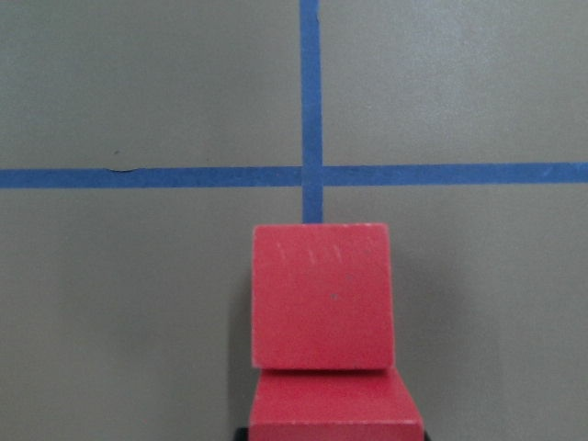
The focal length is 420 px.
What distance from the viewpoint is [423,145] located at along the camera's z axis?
0.669ft

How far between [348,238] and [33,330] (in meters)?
0.16

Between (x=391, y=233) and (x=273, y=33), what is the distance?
0.385 ft

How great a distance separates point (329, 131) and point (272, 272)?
87 mm

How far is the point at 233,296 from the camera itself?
0.20 meters

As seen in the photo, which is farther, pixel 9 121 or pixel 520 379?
pixel 9 121

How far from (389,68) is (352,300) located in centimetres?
12.3

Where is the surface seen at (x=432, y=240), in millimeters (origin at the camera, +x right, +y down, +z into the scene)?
(65, 10, 198)

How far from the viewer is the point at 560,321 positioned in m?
0.19

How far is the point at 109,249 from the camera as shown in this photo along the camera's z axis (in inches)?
8.20

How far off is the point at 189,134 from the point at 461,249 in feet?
0.47

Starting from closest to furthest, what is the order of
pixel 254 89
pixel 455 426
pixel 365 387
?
pixel 365 387
pixel 455 426
pixel 254 89

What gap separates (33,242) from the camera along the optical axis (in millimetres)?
211

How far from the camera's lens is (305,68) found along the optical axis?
21.3 centimetres

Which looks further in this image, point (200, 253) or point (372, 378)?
point (200, 253)

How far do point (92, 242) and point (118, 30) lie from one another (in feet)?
0.36

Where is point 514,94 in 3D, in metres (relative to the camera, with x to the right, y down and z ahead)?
(0.106, -0.060, 0.204)

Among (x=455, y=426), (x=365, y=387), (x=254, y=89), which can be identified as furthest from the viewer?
(x=254, y=89)

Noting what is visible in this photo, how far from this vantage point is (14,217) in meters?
0.21

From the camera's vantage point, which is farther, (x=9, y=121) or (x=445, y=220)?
(x=9, y=121)

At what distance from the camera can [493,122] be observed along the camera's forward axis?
0.666 ft

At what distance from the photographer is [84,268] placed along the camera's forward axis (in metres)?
0.21

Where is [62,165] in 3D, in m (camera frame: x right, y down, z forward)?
(-0.118, -0.027, 0.215)
